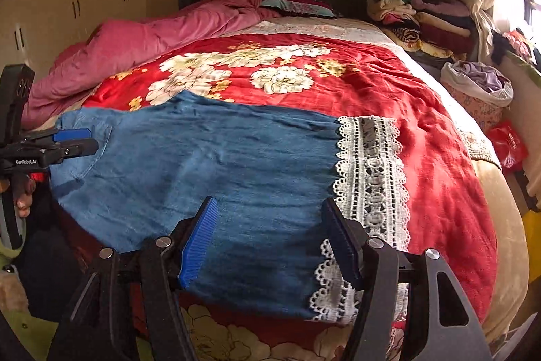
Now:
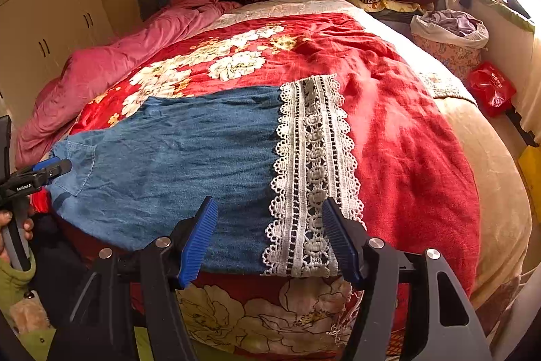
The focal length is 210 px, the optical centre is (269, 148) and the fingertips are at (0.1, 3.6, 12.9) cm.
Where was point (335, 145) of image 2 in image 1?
[394, 194]
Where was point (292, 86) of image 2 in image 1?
[351, 121]
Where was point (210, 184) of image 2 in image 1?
[254, 214]
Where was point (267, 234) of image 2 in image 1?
[317, 276]
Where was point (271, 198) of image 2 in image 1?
[323, 237]
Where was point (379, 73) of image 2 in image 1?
[426, 124]
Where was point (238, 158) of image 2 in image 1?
[289, 190]
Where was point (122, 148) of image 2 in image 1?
[143, 141]
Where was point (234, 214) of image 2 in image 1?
[279, 251]
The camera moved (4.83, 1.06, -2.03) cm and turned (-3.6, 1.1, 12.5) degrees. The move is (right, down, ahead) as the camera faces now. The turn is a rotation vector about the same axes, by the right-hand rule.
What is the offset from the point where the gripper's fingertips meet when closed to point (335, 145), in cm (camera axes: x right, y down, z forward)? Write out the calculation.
Match in image 1: (394, 194)
Lens distortion: too large to triangulate
Depth ≈ 16.7 cm
Right of the camera ≈ 5.5 cm
Down from the camera ≈ -0.3 cm
Offset = (right, down, depth) − fingertips = (5.5, -0.3, 16.7) − (0.1, 3.6, 12.9) = (5.4, -3.9, 3.8) cm
If I closed now, would that point be between the fingertips? no
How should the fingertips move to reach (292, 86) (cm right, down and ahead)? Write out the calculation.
Match in image 1: (351, 121)
Lens distortion: too large to triangulate
Depth ≈ 23.6 cm
Right of the camera ≈ 2.7 cm
Down from the camera ≈ -7.3 cm
Offset = (right, down, depth) − fingertips = (2.7, -7.3, 23.6) − (0.1, 3.6, 12.9) = (2.6, -10.9, 10.7) cm
If I closed now, would that point be between the fingertips? no
